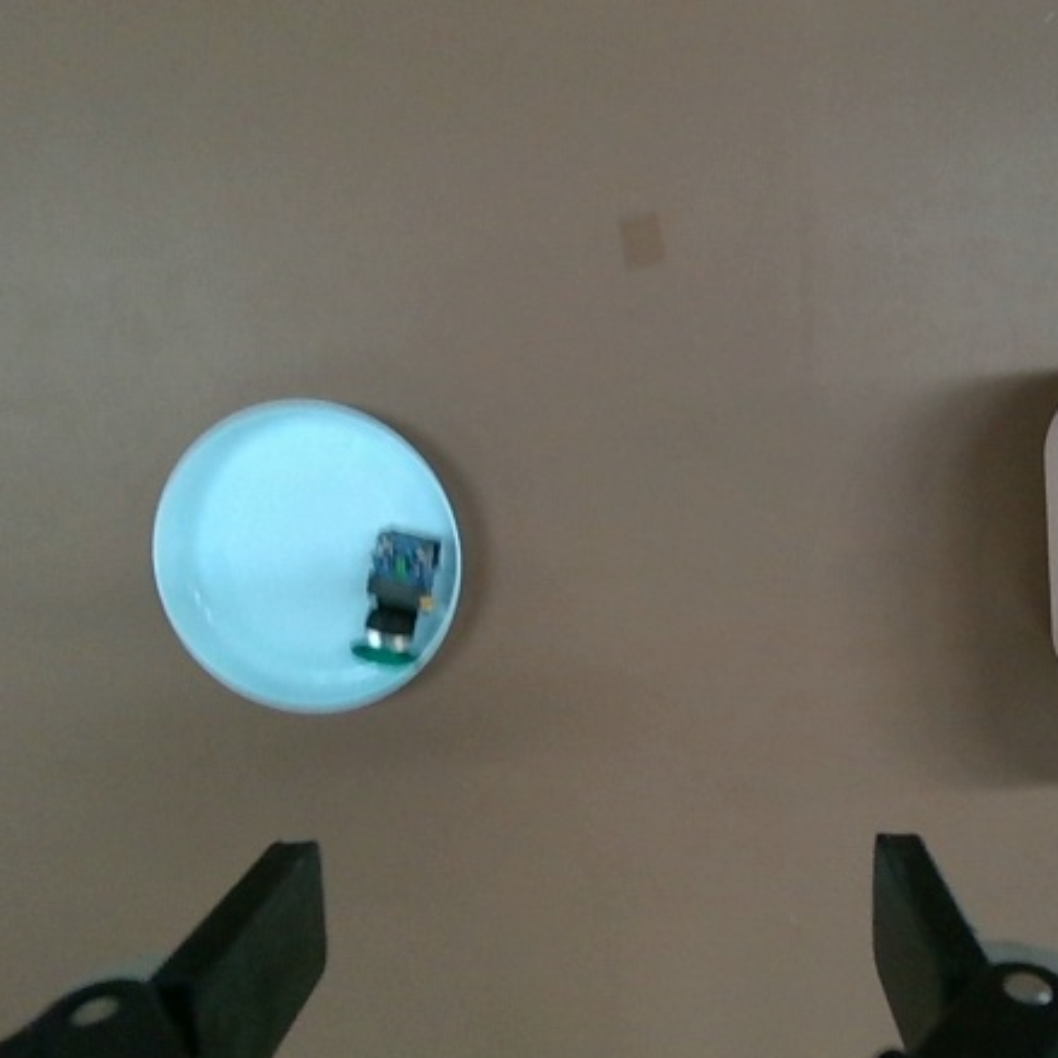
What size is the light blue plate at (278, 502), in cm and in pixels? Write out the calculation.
Actual size: about 18.9 cm
Edges: (308, 401), (308, 712)
Apparent size = 712 - 401 = 311 px
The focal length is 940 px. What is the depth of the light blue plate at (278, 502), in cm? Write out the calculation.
Distance from the camera = focal length * actual size / apparent size = 940 * 18.9 / 311 = 57.1 cm
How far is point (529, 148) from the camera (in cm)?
54.6
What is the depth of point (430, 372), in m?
0.561
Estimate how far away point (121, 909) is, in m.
0.602
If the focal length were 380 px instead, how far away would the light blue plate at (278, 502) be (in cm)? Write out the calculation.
Distance from the camera = focal length * actual size / apparent size = 380 * 18.9 / 311 = 23.1 cm
